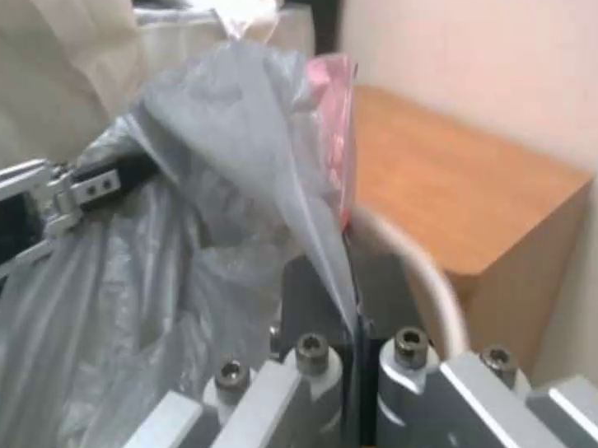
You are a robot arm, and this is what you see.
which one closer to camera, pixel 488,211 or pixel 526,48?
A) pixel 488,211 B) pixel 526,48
A
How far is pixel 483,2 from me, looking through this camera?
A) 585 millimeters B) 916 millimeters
A
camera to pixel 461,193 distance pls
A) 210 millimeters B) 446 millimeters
B
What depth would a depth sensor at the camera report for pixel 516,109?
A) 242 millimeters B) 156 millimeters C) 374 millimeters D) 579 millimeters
D
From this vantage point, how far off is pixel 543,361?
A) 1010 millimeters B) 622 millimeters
B
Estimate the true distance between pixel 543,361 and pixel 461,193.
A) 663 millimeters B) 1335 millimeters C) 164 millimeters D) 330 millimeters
D
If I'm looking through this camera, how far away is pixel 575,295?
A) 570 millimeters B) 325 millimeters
A
